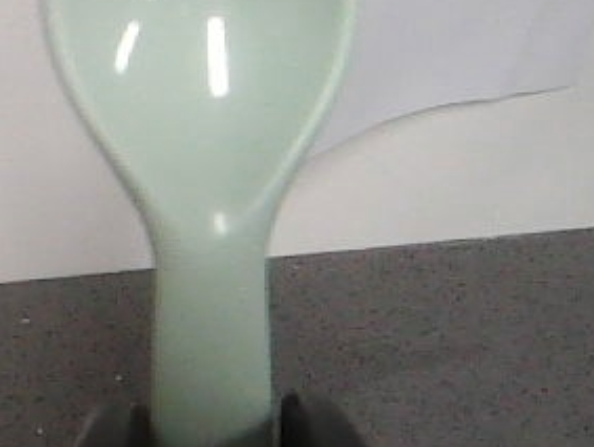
Prompt: What depth does the camera see the spot at [202, 74] at?
Response: 12.0 centimetres

Prompt: Kindly provide the distance between the spot at [414, 38] and the spot at [483, 267].
Response: 18.4 centimetres

Prompt: I want to know how far the spot at [171, 97] is from the camera.
Response: 11.9 centimetres

Prompt: Estimate how far the spot at [202, 74] lies from the spot at [370, 355] in the physical scene.
Response: 50.8 centimetres

